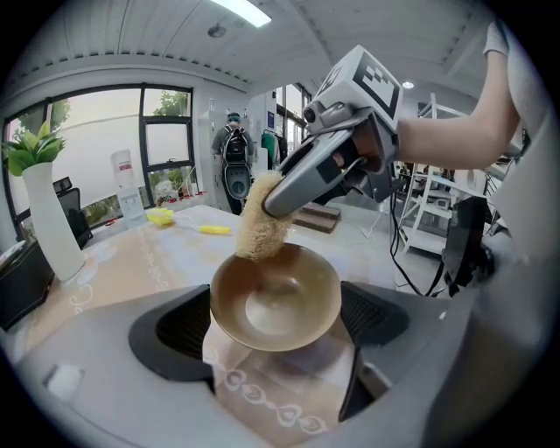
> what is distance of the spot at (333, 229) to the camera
Depth: 200.6 centimeters.
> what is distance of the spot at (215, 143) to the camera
Depth: 184.1 centimeters.
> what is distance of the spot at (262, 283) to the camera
Depth: 14.7 centimeters.
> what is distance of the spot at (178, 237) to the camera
Depth: 25.3 centimeters.
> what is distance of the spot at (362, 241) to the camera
Depth: 170.0 centimeters.
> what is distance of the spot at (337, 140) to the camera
Depth: 9.3 centimeters.
